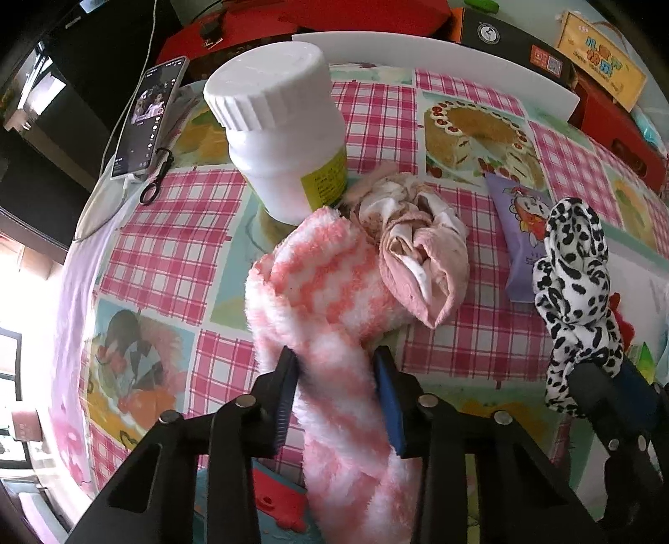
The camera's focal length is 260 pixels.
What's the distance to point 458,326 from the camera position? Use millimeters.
~130 millimeters.

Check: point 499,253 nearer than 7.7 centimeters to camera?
No.

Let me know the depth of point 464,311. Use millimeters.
~132 millimeters.

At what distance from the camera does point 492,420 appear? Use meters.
~0.063 meters.

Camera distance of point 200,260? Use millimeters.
~159 millimeters.

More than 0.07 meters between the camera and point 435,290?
Yes.

